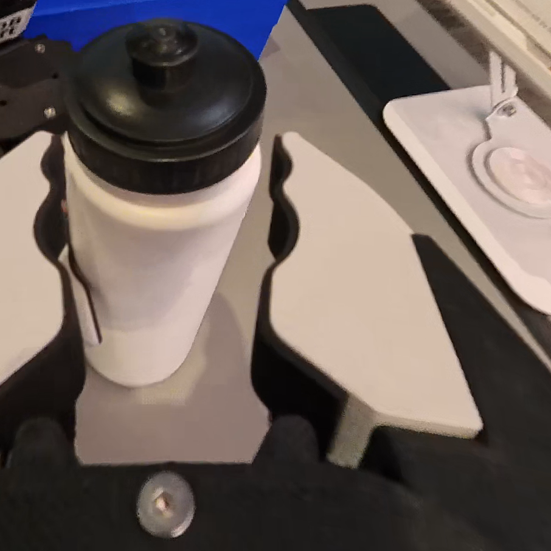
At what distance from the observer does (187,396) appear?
31.8 cm

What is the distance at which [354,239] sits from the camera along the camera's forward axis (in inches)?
3.80

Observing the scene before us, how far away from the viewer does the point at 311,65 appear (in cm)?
49.7

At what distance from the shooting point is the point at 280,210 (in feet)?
0.337

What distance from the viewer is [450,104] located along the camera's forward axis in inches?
20.31

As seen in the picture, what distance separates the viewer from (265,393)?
8.4 cm

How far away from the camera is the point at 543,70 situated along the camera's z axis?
1.073 ft
